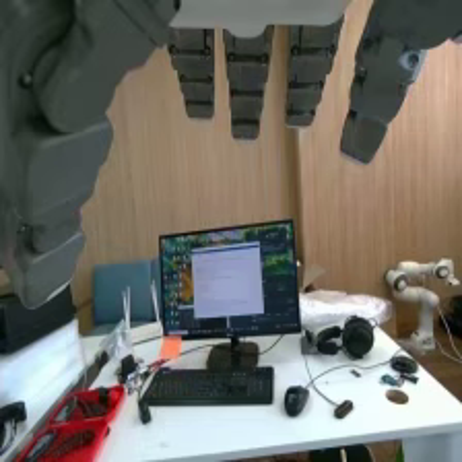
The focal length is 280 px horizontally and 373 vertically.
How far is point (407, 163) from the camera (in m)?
2.714
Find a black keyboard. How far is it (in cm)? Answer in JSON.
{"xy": [209, 386], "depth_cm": 96.0}
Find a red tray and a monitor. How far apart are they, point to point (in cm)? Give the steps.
Red tray: pixel (77, 423), depth ≈ 85.0 cm
Monitor: pixel (227, 277), depth ≈ 110.6 cm
Gap in the image plane ≈ 54.4 cm
Depth gap = 110.6 - 85.0 = 25.6 cm
Straight-line distance = sqrt(gap in the image plane^2 + depth gap^2) = sqrt(54.4^2 + 25.6^2) = 60.1 cm
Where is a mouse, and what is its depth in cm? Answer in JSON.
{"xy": [295, 401], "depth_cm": 82.3}
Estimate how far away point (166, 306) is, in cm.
114.0
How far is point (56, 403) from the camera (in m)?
1.008
